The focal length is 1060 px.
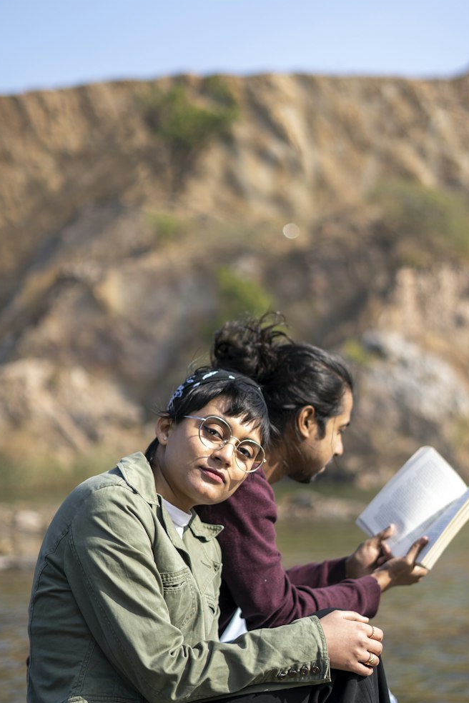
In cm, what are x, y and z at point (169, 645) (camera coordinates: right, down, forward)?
(-15, 67, 238)

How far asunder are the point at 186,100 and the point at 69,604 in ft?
112

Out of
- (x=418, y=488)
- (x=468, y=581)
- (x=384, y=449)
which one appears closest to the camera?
(x=418, y=488)

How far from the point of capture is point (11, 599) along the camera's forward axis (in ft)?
30.2

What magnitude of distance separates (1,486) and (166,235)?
11.6 meters

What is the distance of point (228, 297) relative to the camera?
94.1 feet

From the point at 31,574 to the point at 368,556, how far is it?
25.0 ft

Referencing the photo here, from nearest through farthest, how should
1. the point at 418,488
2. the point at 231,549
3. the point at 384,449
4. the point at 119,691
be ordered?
the point at 119,691 → the point at 231,549 → the point at 418,488 → the point at 384,449

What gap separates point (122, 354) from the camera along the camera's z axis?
28.6 metres

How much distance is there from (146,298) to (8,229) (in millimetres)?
9716

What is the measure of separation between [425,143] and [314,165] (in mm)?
4327

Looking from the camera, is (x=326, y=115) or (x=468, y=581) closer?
(x=468, y=581)

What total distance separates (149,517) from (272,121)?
34677 mm

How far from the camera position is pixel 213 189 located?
3472 cm

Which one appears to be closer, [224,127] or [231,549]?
[231,549]

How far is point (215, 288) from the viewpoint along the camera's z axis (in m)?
29.5

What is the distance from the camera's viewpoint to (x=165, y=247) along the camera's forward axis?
31.2m

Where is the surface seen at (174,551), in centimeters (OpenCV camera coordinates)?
(-14, 48, 254)

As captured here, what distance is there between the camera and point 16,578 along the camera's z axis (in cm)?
1048

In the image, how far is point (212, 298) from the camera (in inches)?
1155

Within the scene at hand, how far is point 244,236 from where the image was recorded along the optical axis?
3146 cm

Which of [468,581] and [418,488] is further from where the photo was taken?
[468,581]

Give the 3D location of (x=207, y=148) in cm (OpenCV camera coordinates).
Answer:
(-87, -666, 3533)
